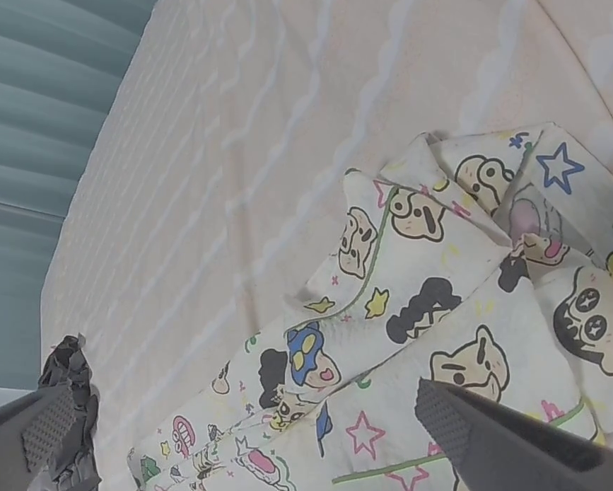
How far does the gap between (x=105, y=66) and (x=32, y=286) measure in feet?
4.266

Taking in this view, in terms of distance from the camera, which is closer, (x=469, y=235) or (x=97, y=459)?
(x=469, y=235)

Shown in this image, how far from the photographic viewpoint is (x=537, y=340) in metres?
0.155

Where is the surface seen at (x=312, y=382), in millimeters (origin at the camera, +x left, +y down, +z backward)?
(-5, 90, -238)

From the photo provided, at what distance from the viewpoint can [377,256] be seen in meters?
0.240

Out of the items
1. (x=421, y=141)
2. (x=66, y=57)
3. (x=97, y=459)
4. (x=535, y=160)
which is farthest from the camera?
(x=66, y=57)

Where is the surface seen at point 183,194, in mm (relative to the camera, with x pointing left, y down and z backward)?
(179, -73, -512)

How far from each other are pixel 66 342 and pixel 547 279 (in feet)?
3.071

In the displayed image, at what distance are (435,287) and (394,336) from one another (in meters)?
0.037

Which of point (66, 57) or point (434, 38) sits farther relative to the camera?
point (66, 57)

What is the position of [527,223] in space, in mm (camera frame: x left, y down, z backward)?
(-122, -10, -192)

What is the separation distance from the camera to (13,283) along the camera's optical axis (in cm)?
161.4

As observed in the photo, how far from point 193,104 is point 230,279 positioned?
0.329 metres

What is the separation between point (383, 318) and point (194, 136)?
41.9 centimetres

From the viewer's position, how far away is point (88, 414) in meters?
0.622

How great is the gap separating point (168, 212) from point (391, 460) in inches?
18.38

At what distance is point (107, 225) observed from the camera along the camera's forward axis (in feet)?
2.636

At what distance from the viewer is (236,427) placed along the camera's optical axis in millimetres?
304

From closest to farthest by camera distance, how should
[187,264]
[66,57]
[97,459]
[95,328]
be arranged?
[187,264], [97,459], [95,328], [66,57]

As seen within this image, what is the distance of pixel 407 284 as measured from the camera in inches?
8.60

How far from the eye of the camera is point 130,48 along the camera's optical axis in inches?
48.97

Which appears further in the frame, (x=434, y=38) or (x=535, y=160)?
(x=434, y=38)

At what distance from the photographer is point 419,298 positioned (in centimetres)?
21.1
